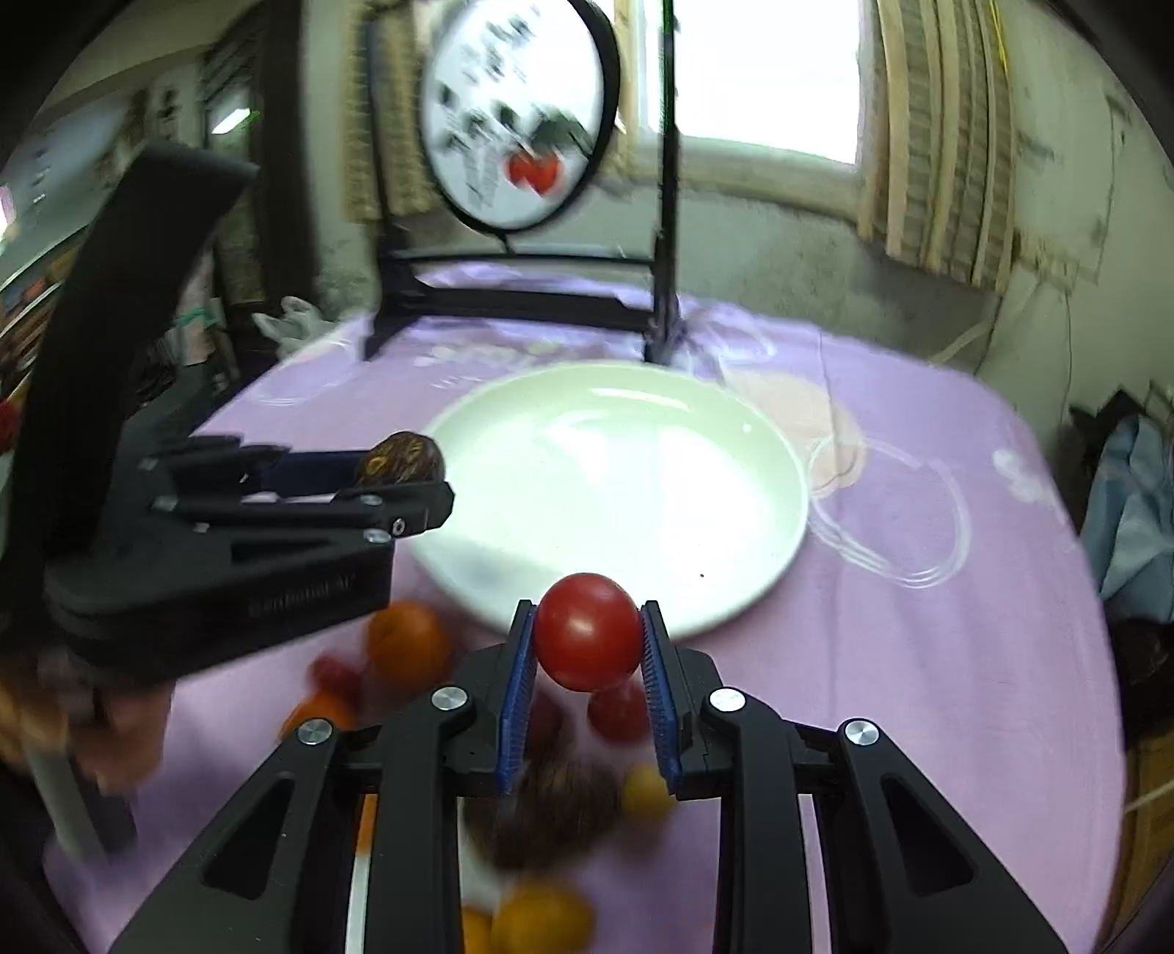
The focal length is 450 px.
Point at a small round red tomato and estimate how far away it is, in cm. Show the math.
Pixel: (588, 630)
Edge pixels: (533, 632), (642, 632)
Size in the image = 642 - 533 = 109 px
Physical size: about 2.7 cm
Distance from the camera = focal length * physical size / size in the image = 450 * 2.7 / 109 = 11.1 cm
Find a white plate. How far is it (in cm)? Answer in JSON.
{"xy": [637, 475], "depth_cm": 30.8}
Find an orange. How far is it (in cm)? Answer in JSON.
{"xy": [409, 647], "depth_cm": 18.8}
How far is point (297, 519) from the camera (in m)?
0.085
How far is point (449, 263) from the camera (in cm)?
44.4
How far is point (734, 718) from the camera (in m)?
0.070
